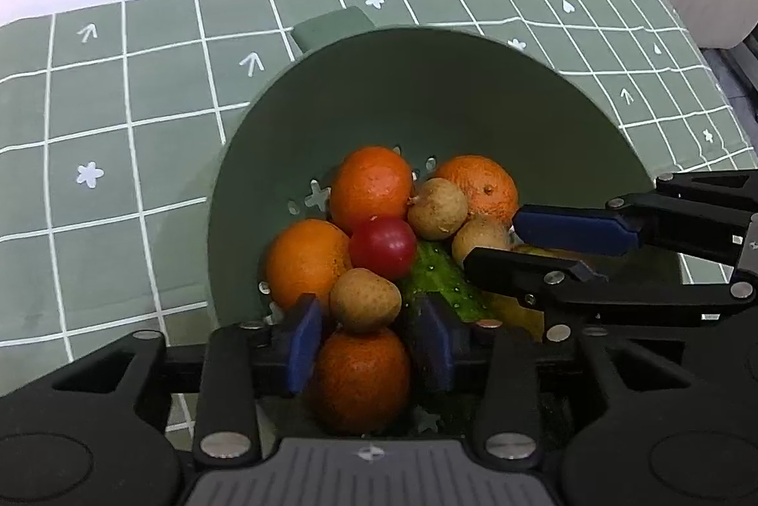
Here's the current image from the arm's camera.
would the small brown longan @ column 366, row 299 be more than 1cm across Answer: yes
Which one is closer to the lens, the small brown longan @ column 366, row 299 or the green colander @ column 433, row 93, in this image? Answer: the small brown longan
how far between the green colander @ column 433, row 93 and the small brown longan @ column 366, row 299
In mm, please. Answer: roughly 106mm
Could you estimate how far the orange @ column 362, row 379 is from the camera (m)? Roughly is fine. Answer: roughly 0.17m
